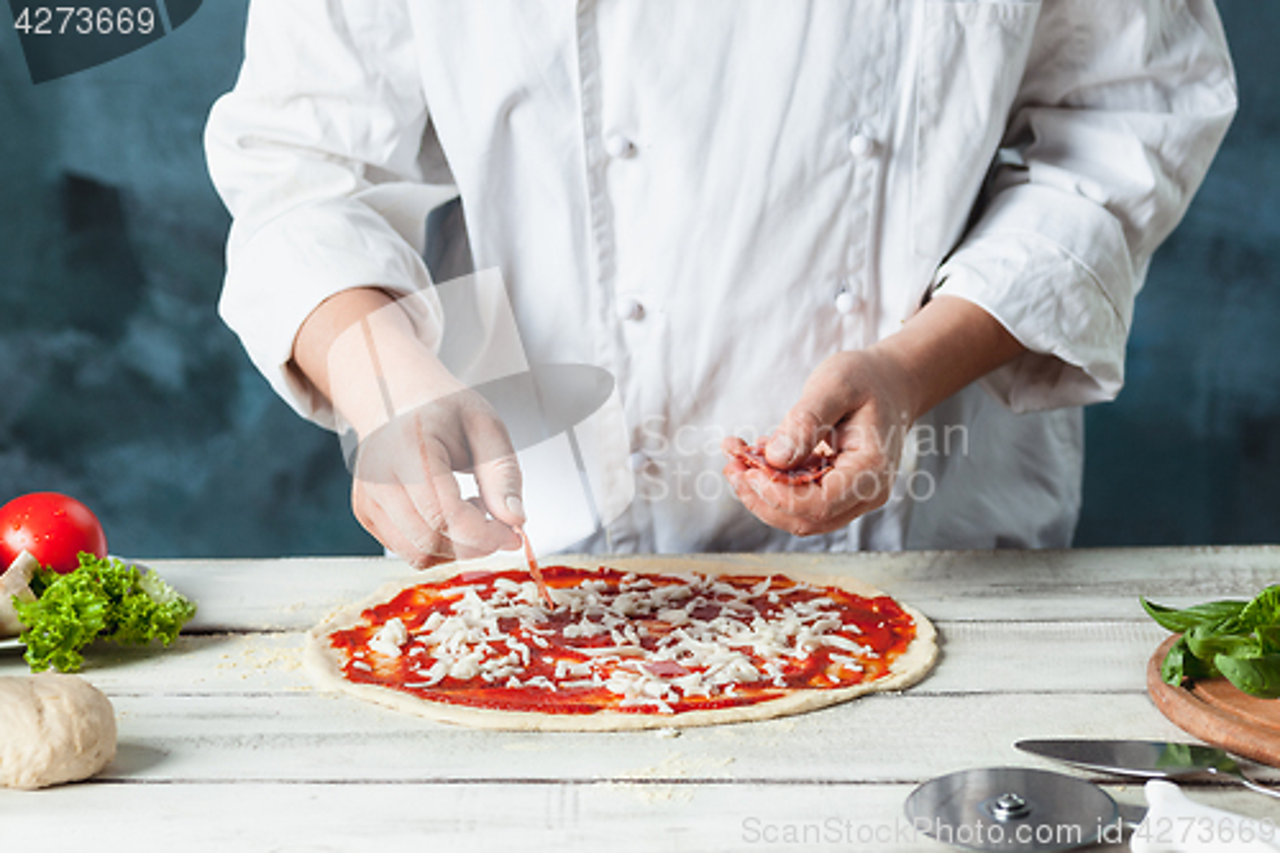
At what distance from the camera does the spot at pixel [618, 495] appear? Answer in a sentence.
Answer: Relative to the camera, the spot at pixel [618, 495] sits at a depth of 1.120 m.
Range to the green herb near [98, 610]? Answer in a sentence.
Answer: The depth at the green herb near [98, 610] is 0.909 m.
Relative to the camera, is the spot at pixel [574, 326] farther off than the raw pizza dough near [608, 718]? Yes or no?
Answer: Yes
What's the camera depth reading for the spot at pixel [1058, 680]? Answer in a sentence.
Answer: From where the picture was taken, the spot at pixel [1058, 680] is about 0.888 m away.
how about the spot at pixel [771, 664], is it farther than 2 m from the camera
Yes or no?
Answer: No
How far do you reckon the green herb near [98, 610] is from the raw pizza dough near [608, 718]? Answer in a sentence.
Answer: Measured point to point, the green herb near [98, 610] and the raw pizza dough near [608, 718] are 0.273 m apart.
